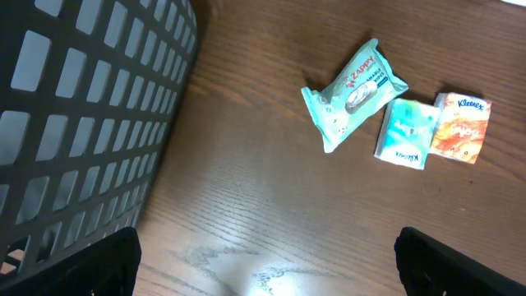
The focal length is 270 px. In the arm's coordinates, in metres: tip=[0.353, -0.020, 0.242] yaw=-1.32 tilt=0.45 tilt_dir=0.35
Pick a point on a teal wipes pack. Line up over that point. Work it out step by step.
Teal wipes pack: at (366, 86)
Going straight down, the gripper lands at: (274, 173)
Offset right in the image ≈ 0.101 m
Offset up in the image ≈ 0.102 m
Image right, in the arm's axes = (cos(yaw), sin(yaw)) = (cos(-1.32), sin(-1.32)) = (0.248, -0.969)
Image up, in the arm's axes = (-sin(yaw), cos(yaw)) = (0.969, 0.248)
Move = offset right × image right + offset up × image up = 0.101 × (0.248, -0.969) + 0.102 × (0.969, 0.248) = (0.124, -0.073) m
New position = tip + move = (0.353, -0.020) + (0.124, -0.073) = (0.477, -0.093) m
Distance to move = √(0.124² + (-0.073)²) = 0.144 m
Lined up to begin with (within 0.02 m)? 0.144 ≥ 0.02, so no
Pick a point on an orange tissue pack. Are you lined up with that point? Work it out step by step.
Orange tissue pack: at (461, 130)
Going straight down, the gripper lands at: (274, 173)
Offset right in the image ≈ 0.210 m
Offset up in the image ≈ 0.055 m
Image right, in the arm's axes = (cos(yaw), sin(yaw)) = (cos(-1.32), sin(-1.32)) = (0.248, -0.969)
Image up, in the arm's axes = (-sin(yaw), cos(yaw)) = (0.969, 0.248)
Move = offset right × image right + offset up × image up = 0.210 × (0.248, -0.969) + 0.055 × (0.969, 0.248) = (0.105, -0.190) m
New position = tip + move = (0.353, -0.020) + (0.105, -0.190) = (0.458, -0.210) m
Distance to move = √(0.105² + (-0.190)²) = 0.217 m
Lined up (within 0.02 m)? 0.217 ≥ 0.02, so no
